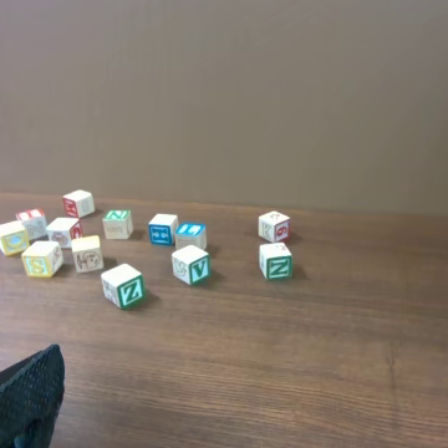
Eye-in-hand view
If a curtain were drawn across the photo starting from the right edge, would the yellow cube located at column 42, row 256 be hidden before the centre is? no
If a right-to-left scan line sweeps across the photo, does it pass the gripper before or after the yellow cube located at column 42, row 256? before
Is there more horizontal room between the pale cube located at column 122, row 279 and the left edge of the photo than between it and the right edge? no
